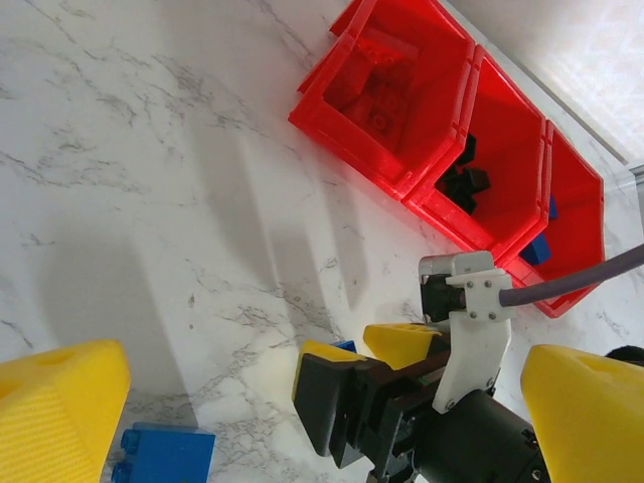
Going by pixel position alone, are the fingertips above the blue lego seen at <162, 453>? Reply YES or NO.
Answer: YES
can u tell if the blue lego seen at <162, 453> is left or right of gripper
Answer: left
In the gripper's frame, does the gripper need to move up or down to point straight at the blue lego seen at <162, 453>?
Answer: down
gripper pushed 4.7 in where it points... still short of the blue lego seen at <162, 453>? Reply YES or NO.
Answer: NO
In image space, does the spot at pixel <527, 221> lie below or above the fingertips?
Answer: above
